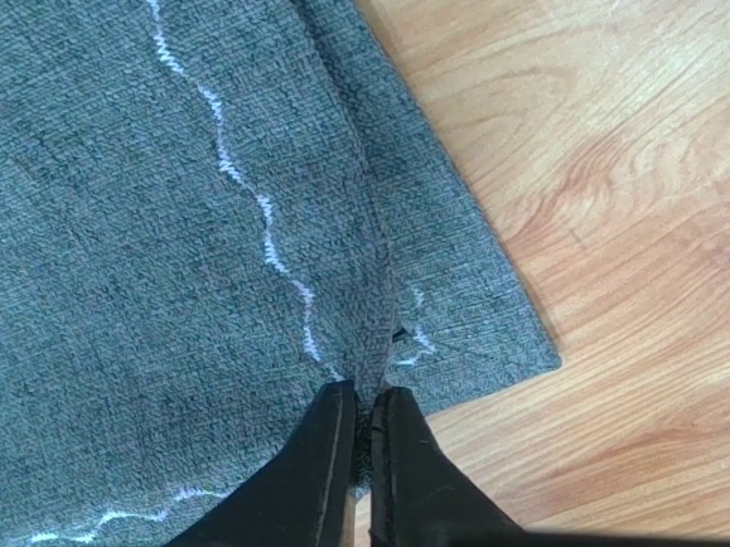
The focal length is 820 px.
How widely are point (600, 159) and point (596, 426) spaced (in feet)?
0.254

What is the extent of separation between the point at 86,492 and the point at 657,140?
0.162 metres

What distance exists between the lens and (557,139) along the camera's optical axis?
16.0 cm

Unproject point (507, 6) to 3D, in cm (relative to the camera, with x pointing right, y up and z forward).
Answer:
(2.5, 4.7, 14.6)

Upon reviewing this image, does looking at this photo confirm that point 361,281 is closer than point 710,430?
Yes

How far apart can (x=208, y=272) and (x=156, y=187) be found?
0.85 inches

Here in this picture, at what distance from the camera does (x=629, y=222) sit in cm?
17.1

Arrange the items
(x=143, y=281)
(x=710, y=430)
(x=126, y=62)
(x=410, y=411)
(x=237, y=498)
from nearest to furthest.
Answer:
(x=237, y=498) → (x=410, y=411) → (x=126, y=62) → (x=143, y=281) → (x=710, y=430)

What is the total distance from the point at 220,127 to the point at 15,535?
0.135m

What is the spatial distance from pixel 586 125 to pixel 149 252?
95 mm

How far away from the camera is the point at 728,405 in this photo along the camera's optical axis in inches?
7.89

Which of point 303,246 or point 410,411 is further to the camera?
point 303,246

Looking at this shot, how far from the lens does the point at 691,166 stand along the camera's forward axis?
0.533ft

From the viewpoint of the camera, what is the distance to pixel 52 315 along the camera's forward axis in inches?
7.38

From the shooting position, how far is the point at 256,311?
0.180 m

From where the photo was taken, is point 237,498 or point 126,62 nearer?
point 237,498

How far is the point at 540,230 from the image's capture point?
173 mm

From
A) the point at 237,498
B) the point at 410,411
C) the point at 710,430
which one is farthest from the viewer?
the point at 710,430

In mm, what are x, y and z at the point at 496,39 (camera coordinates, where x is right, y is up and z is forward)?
(24, 42, 149)

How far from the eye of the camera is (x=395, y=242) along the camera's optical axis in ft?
0.572

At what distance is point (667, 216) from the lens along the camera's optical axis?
16.9 centimetres

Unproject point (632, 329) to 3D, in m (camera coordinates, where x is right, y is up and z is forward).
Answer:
(0.062, -0.013, 0.187)

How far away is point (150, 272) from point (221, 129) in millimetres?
39
